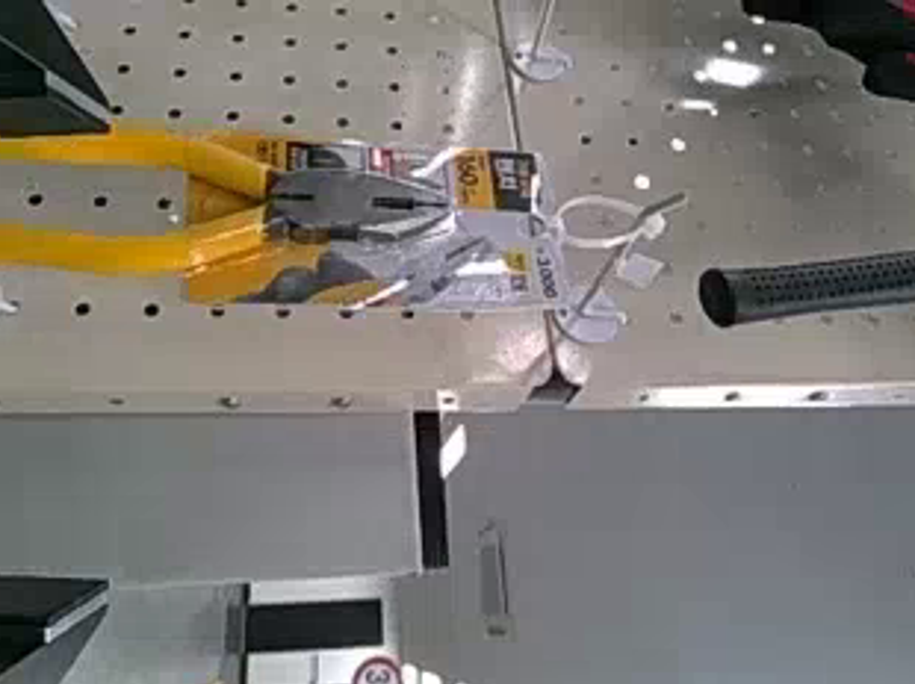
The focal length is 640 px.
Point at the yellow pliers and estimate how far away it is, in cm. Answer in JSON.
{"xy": [113, 255], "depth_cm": 19.4}
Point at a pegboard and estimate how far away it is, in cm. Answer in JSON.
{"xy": [258, 355], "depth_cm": 28.5}
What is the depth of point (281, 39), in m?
0.363
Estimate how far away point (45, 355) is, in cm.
27.0
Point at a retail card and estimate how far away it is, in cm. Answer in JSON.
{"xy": [497, 190], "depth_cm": 24.4}
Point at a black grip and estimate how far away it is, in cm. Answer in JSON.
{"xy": [845, 290], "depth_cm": 25.3}
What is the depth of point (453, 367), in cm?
29.7
